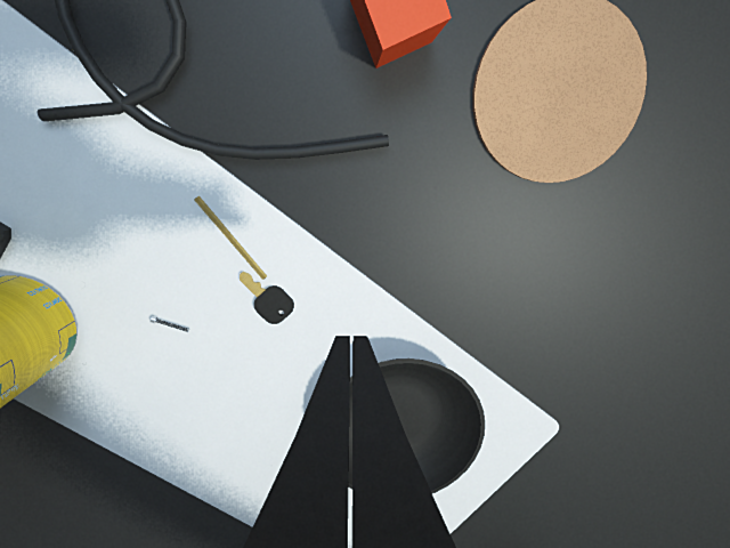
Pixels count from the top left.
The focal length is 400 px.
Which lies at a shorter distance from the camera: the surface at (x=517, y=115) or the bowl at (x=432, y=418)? The surface at (x=517, y=115).
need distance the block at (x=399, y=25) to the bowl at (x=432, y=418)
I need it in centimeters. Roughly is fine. 25 centimeters.
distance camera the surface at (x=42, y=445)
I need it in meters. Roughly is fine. 0.29 meters.
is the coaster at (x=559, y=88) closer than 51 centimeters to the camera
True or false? True.
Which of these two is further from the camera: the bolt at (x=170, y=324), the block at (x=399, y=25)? The bolt.
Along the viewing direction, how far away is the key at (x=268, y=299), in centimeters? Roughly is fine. 26 centimeters.
